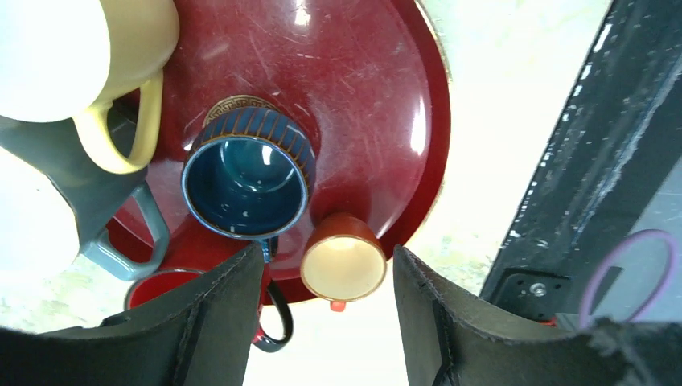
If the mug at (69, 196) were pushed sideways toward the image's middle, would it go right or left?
Right
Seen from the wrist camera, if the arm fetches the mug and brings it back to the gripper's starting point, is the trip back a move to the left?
No
